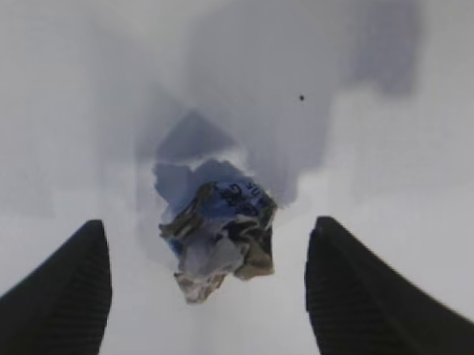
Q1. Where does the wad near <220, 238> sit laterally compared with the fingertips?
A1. right 0.4 centimeters

